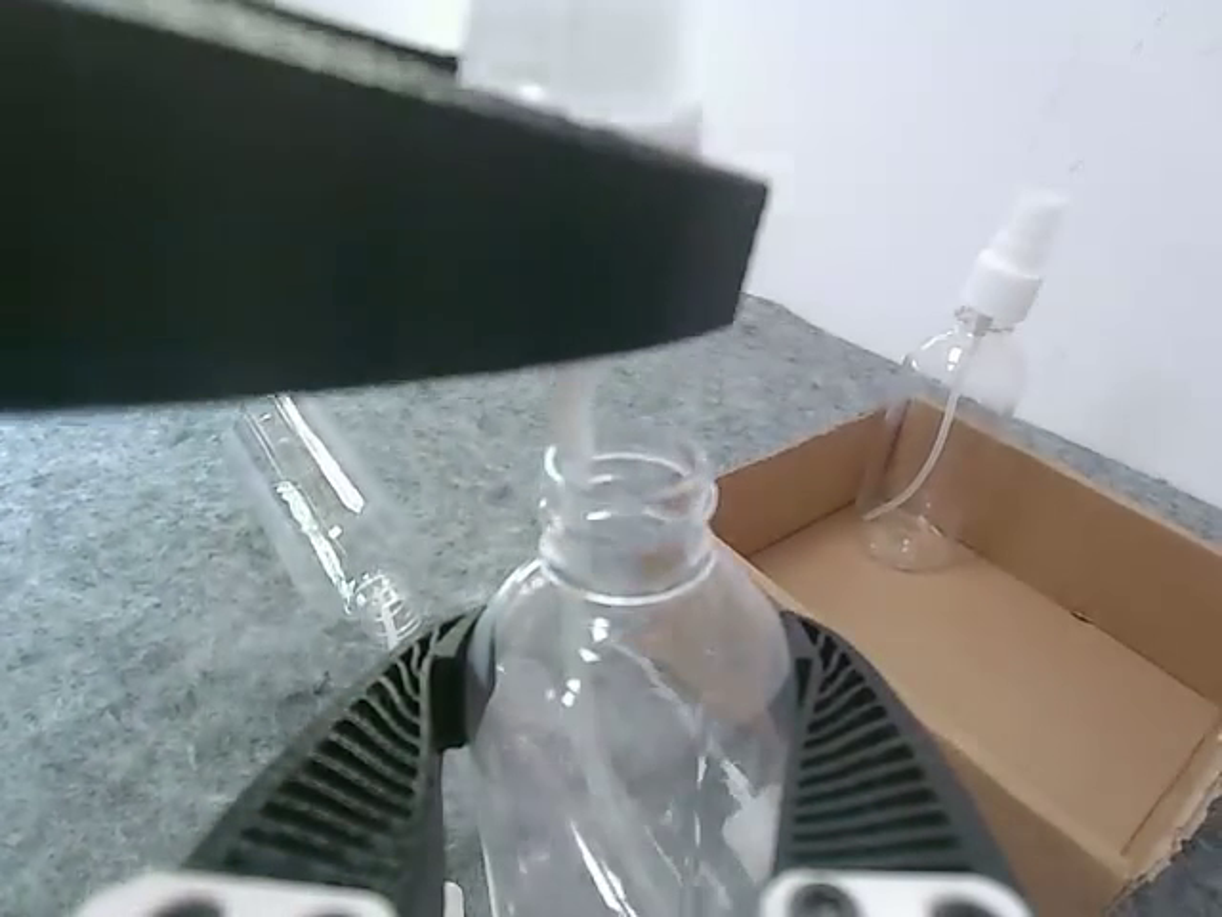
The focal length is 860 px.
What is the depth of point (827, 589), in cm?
33.3
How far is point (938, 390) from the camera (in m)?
0.320
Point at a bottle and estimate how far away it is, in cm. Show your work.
Position in the image: (969, 371)
Edges: (892, 564), (1033, 191)
Size in pixels = sqrt((1033 - 892)^2 + (564 - 191)^2) = 399 px
Physical size ≈ 14.8 cm
Depth = focal length * physical size / size in pixels = 860 * 14.8 / 399 = 31.9 cm
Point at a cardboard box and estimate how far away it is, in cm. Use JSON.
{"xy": [1054, 658], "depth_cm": 31.8}
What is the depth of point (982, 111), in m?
0.442
